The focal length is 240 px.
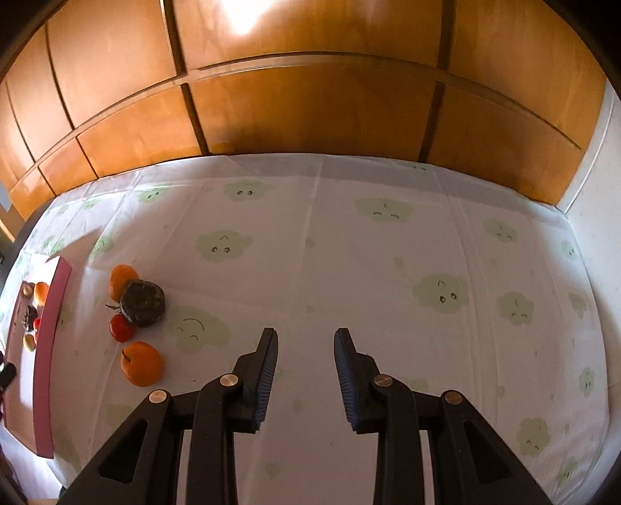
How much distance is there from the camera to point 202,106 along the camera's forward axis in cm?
29.6

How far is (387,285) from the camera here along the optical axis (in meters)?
0.214

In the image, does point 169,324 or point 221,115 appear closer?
point 169,324

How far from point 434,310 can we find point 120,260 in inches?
14.45

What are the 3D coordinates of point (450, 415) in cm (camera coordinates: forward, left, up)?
(5.6, -4.7, -4.6)

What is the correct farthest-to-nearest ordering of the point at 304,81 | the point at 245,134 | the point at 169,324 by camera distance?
the point at 245,134
the point at 304,81
the point at 169,324

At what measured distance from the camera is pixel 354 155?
1.139ft

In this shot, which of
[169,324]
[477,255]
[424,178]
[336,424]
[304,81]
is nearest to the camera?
[336,424]

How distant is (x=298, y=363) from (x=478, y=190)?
365 millimetres

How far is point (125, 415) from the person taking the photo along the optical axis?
14.3 centimetres

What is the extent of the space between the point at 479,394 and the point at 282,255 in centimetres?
23.3

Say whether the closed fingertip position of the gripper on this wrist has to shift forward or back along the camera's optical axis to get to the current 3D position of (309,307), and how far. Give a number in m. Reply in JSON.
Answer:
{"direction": "forward", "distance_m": 0.076}

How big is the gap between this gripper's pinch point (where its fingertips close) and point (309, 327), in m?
0.067

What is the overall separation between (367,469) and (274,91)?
44.3cm

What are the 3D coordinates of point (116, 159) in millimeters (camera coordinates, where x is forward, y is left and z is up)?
(376, 437, 259)

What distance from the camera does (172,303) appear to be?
0.691 ft

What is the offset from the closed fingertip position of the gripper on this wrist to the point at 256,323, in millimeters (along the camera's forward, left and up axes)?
(69, 43, -8)

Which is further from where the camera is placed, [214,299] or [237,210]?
[237,210]

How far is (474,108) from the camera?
0.225 m

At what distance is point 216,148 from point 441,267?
39.9cm

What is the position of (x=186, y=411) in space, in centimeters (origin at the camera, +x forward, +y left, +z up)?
(6.3, 4.0, -4.7)

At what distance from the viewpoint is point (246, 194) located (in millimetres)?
292

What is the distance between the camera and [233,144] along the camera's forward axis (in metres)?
0.358

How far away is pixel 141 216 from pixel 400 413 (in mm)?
371

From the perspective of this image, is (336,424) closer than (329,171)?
Yes

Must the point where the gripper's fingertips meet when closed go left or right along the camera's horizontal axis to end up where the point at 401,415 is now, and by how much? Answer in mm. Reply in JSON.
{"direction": "right", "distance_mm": 28}

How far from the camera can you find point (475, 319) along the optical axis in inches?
7.38
